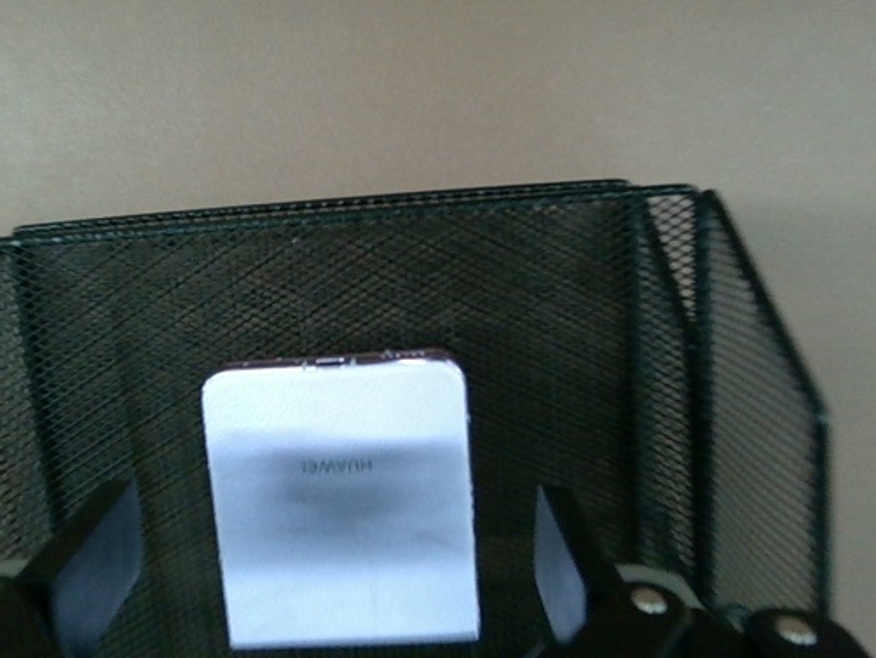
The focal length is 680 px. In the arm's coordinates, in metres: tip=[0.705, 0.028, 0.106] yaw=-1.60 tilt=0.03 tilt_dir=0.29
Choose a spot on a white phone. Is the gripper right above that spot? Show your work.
White phone: pixel (339, 454)
Where the gripper would land: (349, 462)
Gap right in the image: about -0.003 m
Gap up in the image: about 0.002 m
Image right, in the arm's axes = (cos(yaw), sin(yaw)) = (cos(-1.60), sin(-1.60)) = (-0.029, -1.000)
Image up, in the arm's axes = (-sin(yaw), cos(yaw)) = (1.000, -0.029)
Move = gap right * image right + gap up * image up = -0.003 * (-0.029, -1.000) + 0.002 * (1.000, -0.029) = (0.002, 0.003) m
Goal = tip + move = (0.705, 0.028) + (0.002, 0.003) = (0.707, 0.031) m
Length of the move = sqrt(0.002^2 + 0.003^2) = 0.004 m
Lined up (within 0.02 m)? 0.004 < 0.02, so yes
